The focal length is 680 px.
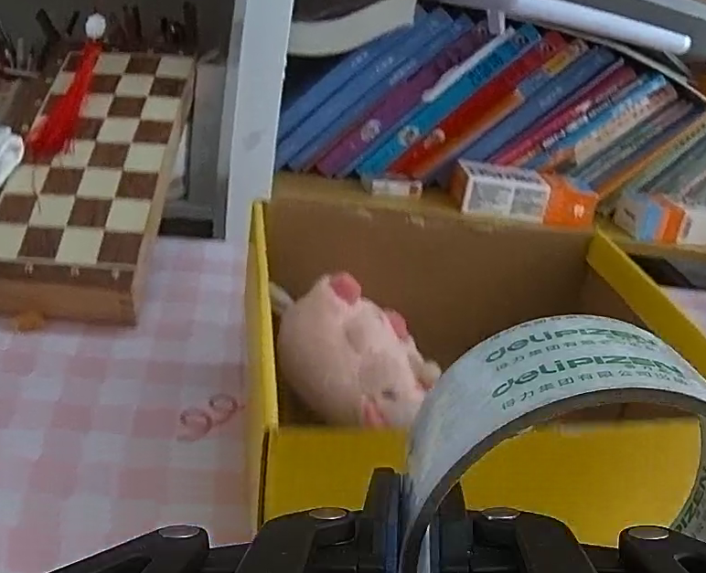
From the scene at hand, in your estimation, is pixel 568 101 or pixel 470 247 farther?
pixel 568 101

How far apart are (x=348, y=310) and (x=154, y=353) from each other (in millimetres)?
156

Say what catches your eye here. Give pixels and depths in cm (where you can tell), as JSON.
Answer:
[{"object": "tape roll", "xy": [590, 408]}, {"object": "pink checked desk", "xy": [72, 380], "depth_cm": 41.9}]

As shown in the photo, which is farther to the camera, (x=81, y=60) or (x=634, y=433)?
(x=81, y=60)

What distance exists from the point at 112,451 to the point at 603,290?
1.093 ft

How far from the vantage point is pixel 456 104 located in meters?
0.68

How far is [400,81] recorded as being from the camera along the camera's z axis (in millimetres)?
671

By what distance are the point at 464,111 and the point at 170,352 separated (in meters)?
0.40

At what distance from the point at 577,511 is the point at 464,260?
0.699ft

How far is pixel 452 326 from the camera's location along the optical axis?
18.55 inches

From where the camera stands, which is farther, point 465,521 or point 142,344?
point 142,344

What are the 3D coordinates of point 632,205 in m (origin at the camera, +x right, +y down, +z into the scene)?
(0.306, -0.092, 0.704)

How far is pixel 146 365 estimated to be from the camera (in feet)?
1.47

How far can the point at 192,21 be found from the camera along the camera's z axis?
0.71m

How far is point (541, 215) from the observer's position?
68.6cm

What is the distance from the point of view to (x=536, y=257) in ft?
1.50

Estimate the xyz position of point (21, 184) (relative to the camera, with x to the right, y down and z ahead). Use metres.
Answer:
(-0.264, -0.082, 0.492)

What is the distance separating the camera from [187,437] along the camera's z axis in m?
0.39
